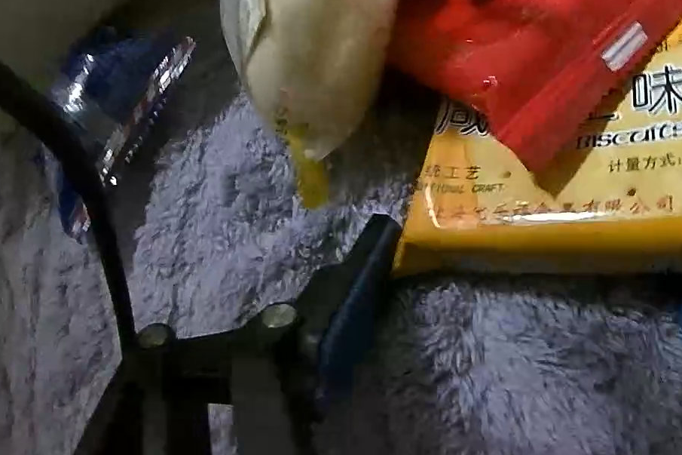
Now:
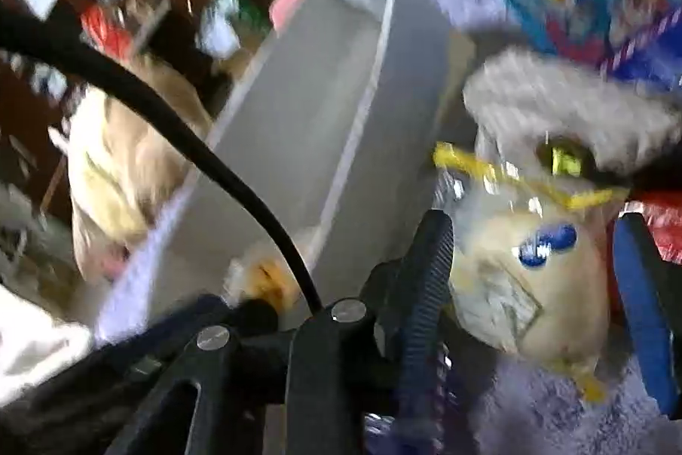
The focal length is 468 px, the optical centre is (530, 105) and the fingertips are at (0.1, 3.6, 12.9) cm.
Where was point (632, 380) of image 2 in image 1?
[371, 210]
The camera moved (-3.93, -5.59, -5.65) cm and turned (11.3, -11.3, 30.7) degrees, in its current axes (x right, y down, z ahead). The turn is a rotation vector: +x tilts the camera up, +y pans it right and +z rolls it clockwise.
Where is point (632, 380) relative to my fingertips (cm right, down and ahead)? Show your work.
Same point in image 1: (371, 210)
Lens distortion: too large to triangulate
Depth by eye ≈ 17.0 cm
Right of the camera ≈ 4.3 cm
Down from the camera ≈ 11.7 cm
From the fingertips = (right, down, depth) − fingertips = (4.3, 11.7, 17.0) − (0.1, 3.6, 12.9) = (4.2, 8.1, 4.1) cm
Between the fingers? no
